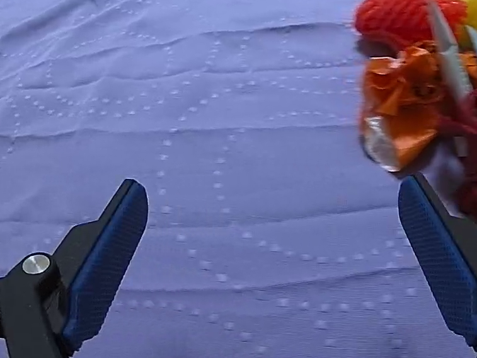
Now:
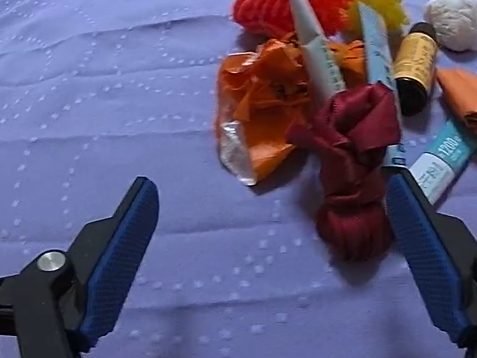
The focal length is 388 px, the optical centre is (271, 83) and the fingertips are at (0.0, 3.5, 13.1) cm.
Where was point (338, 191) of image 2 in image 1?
out of view
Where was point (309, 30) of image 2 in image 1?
[445, 40]
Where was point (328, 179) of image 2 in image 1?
[473, 161]
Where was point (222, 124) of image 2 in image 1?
[367, 119]
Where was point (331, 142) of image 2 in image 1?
out of view
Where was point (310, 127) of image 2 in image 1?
[451, 119]
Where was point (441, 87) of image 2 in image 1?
out of view
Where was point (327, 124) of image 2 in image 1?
[472, 116]
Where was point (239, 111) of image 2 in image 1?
[385, 107]
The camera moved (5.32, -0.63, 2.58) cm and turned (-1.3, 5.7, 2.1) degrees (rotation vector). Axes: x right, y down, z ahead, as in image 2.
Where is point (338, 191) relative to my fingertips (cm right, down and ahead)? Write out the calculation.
Match in image 1: out of view, so can't triangulate
Depth by eye ≈ 14.0 cm
Right of the camera = (x - centre x) × depth / focal length = (338 - 271) × 14.0 / 388 = 2.4 cm
Down from the camera = (y - centre y) × depth / focal length = (191 - 83) × 14.0 / 388 = 3.9 cm
From the fingertips = (right, down, depth) - fingertips = (2.4, 3.9, 14.0) - (0.0, 3.5, 13.1) = (2.4, 0.4, 0.9) cm
Between the fingers? maybe
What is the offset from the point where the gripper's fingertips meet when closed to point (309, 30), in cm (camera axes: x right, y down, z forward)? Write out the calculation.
Match in image 1: (445, 40)
Lens distortion: too large to triangulate
Depth by eye ≈ 16.8 cm
Right of the camera = (x - centre x) × depth / focal length = (309 - 271) × 16.8 / 388 = 1.6 cm
Down from the camera = (y - centre y) × depth / focal length = (30 - 83) × 16.8 / 388 = -2.3 cm
From the fingertips = (right, down, depth) - fingertips = (1.6, -2.3, 16.8) - (0.0, 3.5, 13.1) = (1.6, -5.8, 3.7) cm
Between the fingers? no
